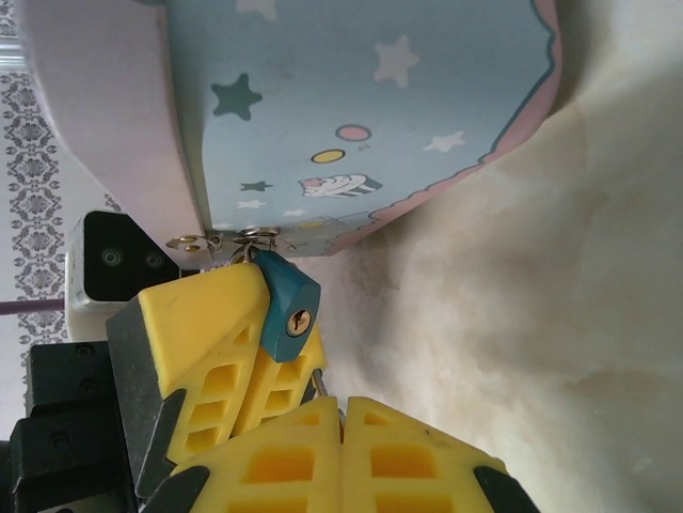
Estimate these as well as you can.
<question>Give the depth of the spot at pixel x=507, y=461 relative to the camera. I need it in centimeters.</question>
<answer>10.6</answer>
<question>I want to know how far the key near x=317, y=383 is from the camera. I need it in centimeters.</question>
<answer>14.8</answer>
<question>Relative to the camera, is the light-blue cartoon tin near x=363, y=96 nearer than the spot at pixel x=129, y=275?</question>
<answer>Yes</answer>
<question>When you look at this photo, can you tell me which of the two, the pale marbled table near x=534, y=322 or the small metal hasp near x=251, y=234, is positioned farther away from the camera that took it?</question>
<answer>small metal hasp</answer>
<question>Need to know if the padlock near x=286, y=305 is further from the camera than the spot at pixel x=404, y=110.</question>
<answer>Yes</answer>
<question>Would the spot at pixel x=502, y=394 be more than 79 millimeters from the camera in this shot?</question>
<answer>Yes</answer>
